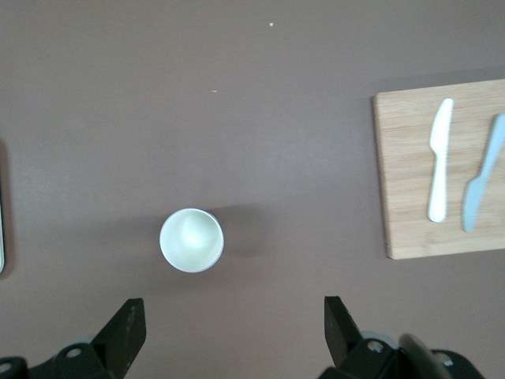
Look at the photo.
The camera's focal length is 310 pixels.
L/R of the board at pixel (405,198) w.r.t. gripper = Right
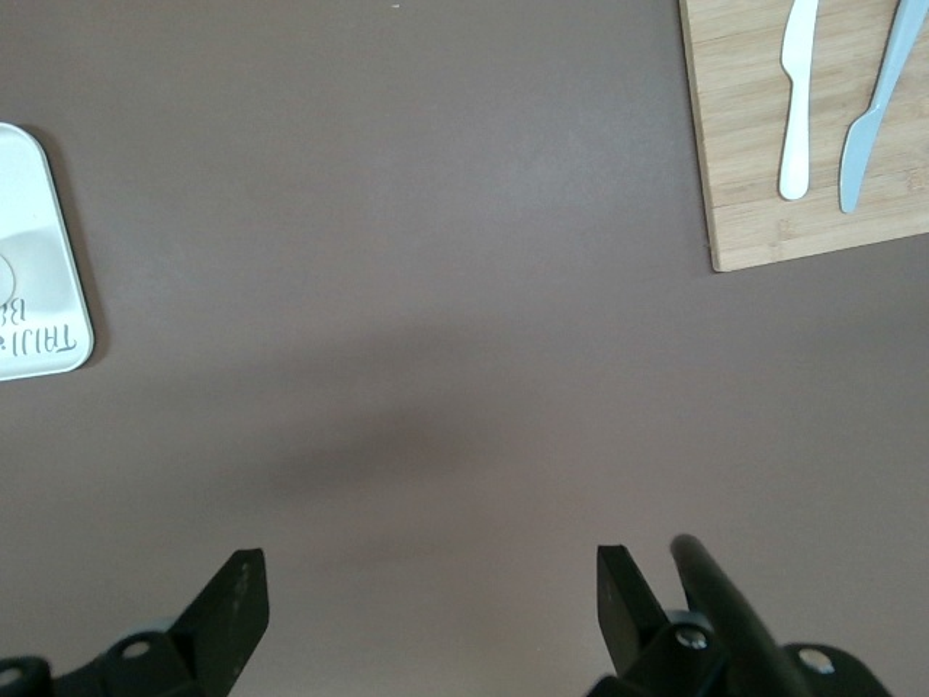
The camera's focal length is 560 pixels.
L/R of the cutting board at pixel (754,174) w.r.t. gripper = Right
